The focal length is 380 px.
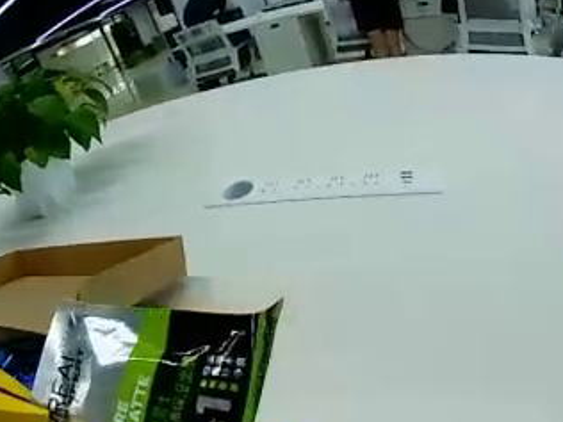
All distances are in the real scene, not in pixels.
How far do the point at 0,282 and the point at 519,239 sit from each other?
61.6cm

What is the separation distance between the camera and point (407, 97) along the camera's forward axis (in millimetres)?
616

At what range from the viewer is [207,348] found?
0.493 ft

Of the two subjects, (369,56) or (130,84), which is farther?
(130,84)

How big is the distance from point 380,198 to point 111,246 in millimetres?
295

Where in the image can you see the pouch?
[155,389]

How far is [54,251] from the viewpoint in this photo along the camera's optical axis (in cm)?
41.2

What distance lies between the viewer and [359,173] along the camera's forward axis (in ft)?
1.459

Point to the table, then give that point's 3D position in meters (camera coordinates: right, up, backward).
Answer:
(533,259), at (0.217, -0.032, -0.268)

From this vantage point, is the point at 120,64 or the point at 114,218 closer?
the point at 114,218

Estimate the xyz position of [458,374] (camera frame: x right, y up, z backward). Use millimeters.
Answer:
(120, -102, -211)

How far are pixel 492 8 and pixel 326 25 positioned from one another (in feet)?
4.628

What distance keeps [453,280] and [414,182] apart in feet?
0.499

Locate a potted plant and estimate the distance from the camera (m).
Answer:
(25, 125), 0.552 m

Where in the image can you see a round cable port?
(239, 189)

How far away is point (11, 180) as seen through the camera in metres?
0.516

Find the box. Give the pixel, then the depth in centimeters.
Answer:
[43,282], 40.1 centimeters

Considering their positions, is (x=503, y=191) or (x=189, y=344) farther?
(x=503, y=191)

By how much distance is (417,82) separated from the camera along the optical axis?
2.200ft

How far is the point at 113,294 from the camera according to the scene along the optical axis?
24.7cm

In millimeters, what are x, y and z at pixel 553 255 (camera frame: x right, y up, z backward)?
(239, -28, -264)

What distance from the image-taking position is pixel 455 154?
42.9 cm
